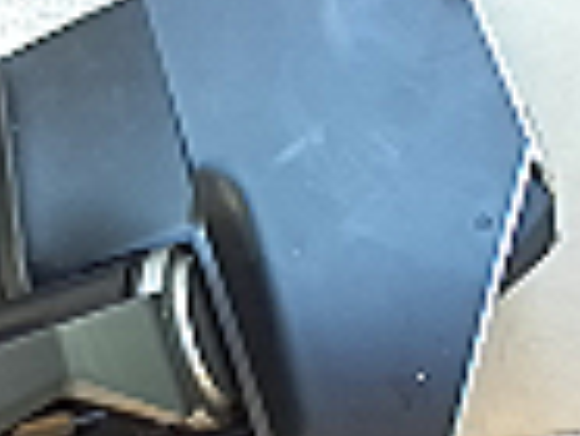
measured depth of pixel column 152, row 121 ... 19 inches
far object pixel column 240, row 208 vs pixel column 564, row 401 ... Pixel column 564, row 401
depth difference (pixel column 40, row 158 farther than pixel column 21, row 370) ... 11 inches
closer to camera (pixel column 377, row 189 vs pixel column 576, row 426) ... Pixel column 377, row 189
Distance (pixel column 564, row 401, pixel column 576, row 426) ... 1 inch
